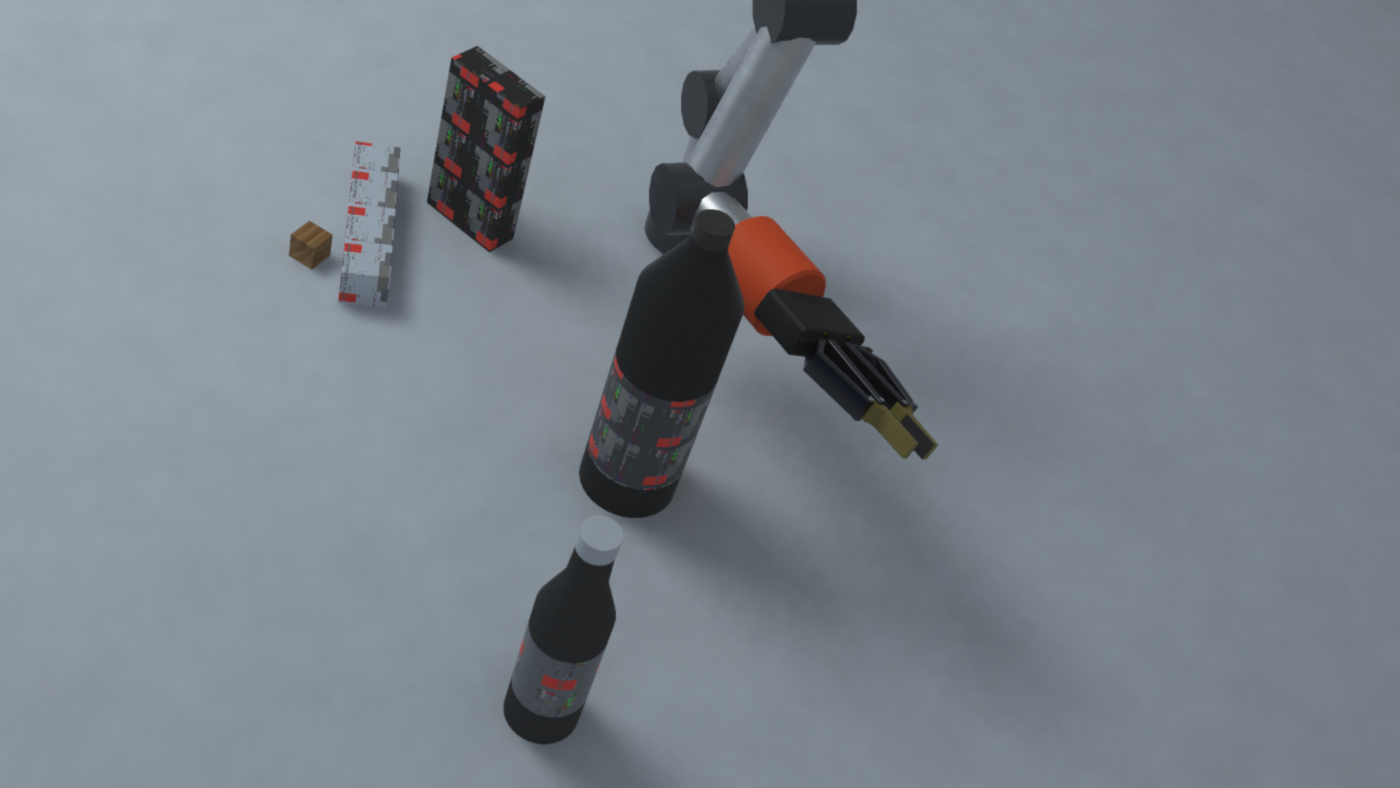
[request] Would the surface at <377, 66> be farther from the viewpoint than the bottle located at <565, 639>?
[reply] yes
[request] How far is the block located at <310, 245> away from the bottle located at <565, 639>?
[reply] approximately 0.54 m
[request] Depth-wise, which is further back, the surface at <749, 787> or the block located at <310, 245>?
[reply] the block located at <310, 245>
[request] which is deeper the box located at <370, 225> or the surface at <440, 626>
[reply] the box located at <370, 225>
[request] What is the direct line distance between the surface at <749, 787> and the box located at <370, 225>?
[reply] approximately 0.64 m
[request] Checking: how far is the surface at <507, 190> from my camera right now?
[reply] approximately 1.54 m
